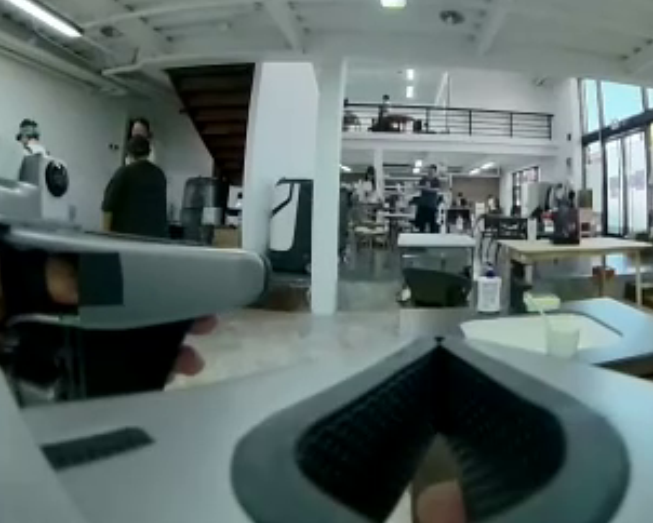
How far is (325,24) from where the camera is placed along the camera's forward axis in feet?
8.53

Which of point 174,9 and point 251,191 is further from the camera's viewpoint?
point 251,191

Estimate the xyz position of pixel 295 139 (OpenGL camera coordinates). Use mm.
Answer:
(-417, 1402, -3756)

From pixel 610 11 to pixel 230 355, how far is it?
13.326 ft

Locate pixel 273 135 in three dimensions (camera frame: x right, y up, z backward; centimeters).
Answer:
(-63.3, 135.2, -352.3)

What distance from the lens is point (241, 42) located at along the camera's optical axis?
293.1cm

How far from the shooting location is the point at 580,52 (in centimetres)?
218.5

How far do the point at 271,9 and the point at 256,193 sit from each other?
181.8 cm

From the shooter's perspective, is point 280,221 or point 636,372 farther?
point 280,221

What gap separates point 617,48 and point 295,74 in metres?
3.65

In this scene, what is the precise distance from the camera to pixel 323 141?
119.30 inches

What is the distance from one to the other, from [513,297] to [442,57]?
2.69 m

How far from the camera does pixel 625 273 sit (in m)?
2.58

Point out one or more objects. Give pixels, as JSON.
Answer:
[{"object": "cup", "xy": [561, 329]}]

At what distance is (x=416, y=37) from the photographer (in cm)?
258.3

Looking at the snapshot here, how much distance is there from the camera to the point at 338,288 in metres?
3.43

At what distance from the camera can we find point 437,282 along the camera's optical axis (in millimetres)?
2148

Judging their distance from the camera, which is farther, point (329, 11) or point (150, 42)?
point (150, 42)
